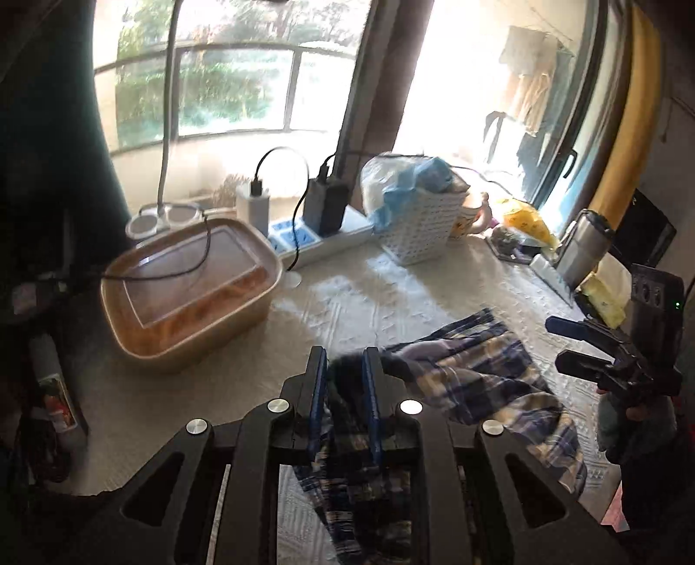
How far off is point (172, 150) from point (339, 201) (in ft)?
5.098

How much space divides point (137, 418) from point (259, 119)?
1807 mm

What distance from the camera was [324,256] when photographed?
0.343m

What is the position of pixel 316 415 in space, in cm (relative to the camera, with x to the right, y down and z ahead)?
(-0.9, 3.9, 7.5)

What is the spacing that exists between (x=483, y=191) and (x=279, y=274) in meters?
0.395

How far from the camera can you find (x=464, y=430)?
0.225 feet

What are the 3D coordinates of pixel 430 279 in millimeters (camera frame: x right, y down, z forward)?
(118, -12, 357)

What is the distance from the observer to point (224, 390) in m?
0.200

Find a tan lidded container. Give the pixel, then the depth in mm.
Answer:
(187,296), 187 mm

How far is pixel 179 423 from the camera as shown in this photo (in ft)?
0.546

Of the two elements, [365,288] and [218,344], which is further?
[365,288]

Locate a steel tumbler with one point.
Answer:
(582, 248)

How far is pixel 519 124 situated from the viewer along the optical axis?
3.917 feet

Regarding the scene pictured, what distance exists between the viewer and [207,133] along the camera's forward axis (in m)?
1.339

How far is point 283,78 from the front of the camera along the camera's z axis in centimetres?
127.9

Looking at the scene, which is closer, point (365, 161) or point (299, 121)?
point (365, 161)

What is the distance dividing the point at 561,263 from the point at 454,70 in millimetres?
1669

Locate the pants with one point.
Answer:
(478,383)

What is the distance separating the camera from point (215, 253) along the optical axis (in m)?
0.222

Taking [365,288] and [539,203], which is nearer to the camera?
[365,288]
